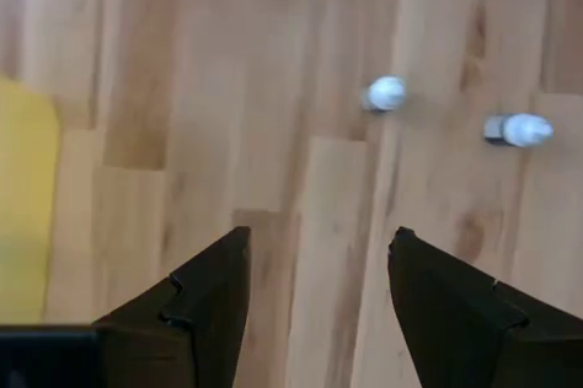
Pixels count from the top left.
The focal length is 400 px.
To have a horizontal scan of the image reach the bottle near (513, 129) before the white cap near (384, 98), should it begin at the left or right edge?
right
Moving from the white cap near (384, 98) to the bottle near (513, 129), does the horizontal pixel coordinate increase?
yes
